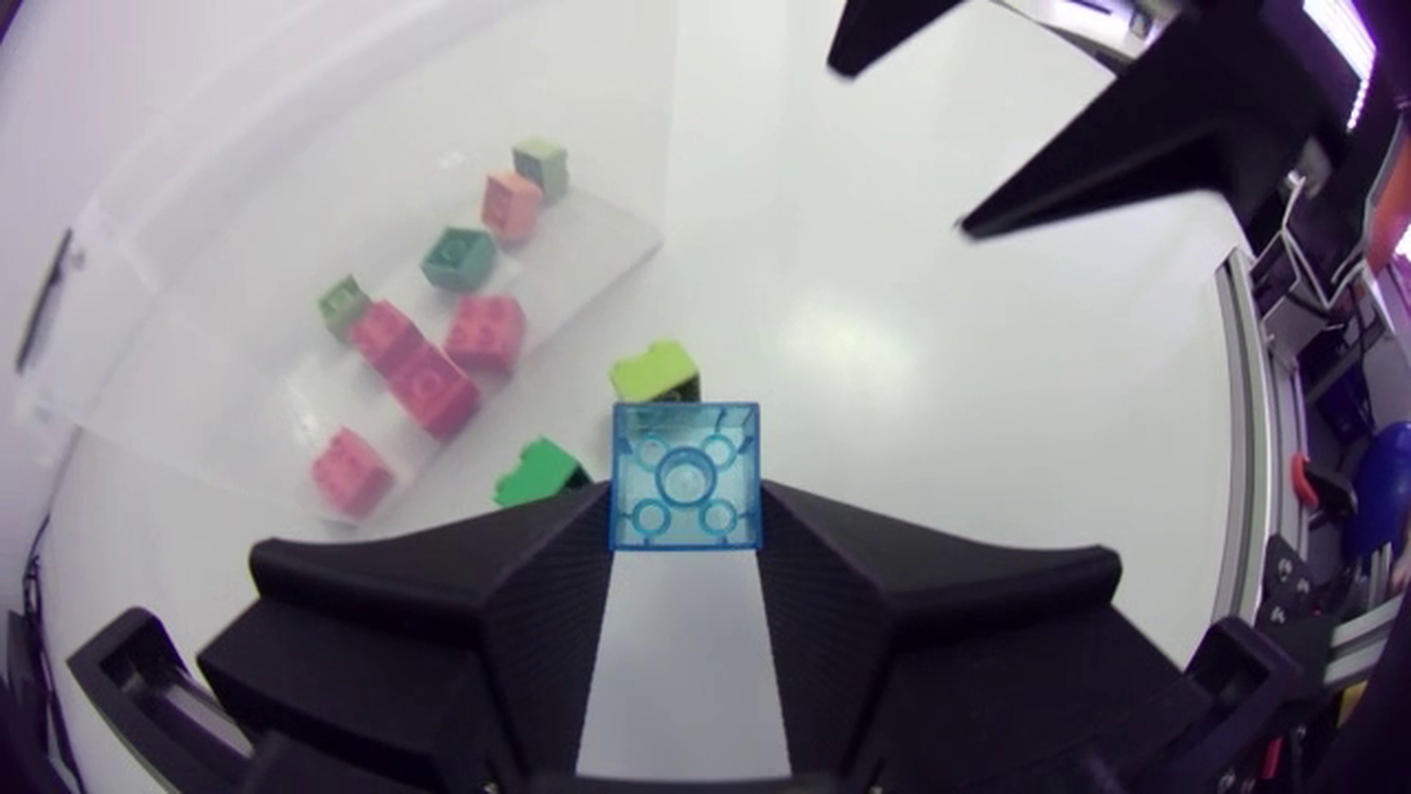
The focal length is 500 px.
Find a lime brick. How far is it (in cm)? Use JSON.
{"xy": [658, 369], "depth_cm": 19.6}
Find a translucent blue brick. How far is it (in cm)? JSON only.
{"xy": [686, 477], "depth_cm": 10.4}
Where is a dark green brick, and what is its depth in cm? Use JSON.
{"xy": [536, 468], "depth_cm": 17.7}
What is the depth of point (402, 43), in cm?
8.5
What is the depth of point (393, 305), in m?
0.144
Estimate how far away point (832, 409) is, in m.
0.217
